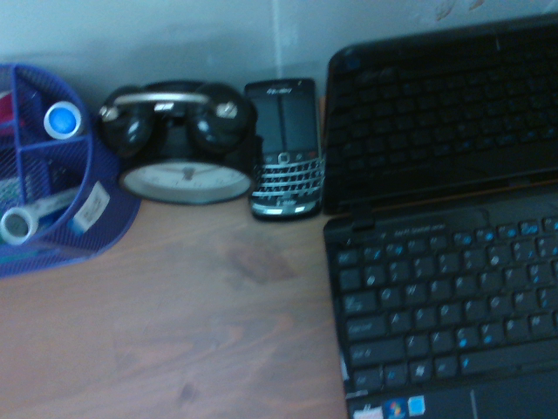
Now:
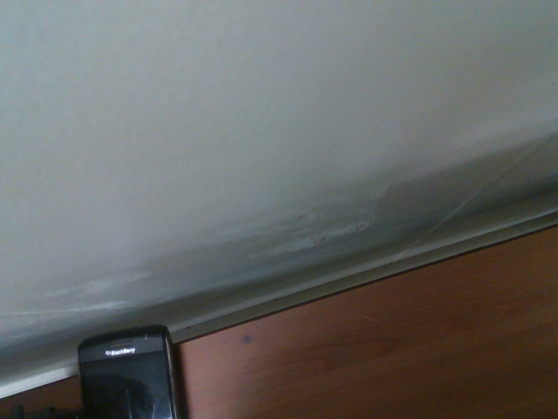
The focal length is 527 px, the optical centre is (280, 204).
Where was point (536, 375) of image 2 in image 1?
out of view
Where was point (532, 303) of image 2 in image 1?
out of view
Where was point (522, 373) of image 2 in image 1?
out of view
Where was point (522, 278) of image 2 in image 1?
out of view
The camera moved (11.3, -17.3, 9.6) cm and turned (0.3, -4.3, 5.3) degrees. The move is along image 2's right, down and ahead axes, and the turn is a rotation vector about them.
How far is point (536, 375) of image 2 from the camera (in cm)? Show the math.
Same point in image 1: out of view, so can't triangulate
Estimated depth ≈ 30.6 cm
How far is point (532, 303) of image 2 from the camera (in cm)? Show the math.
Same point in image 1: out of view, so can't triangulate
Estimated depth ≈ 31.2 cm
